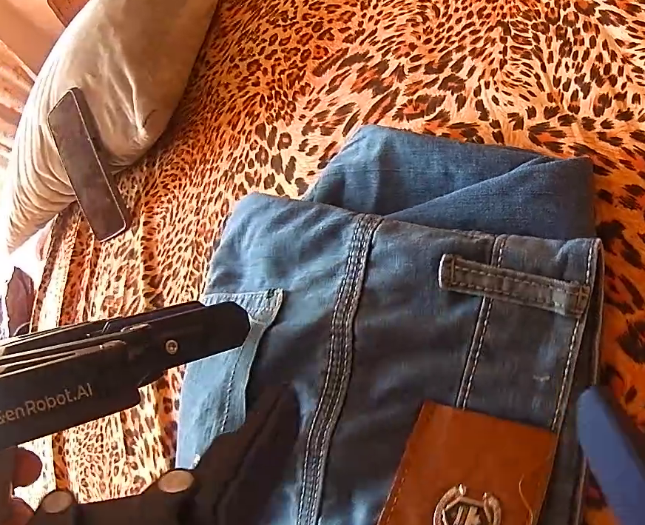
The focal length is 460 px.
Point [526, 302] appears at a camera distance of 163 millimetres.
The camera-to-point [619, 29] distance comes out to 203 millimetres.
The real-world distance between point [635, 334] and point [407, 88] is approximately 213 millimetres.
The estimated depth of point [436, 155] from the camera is 226 millimetres.
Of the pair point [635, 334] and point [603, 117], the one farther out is point [603, 117].
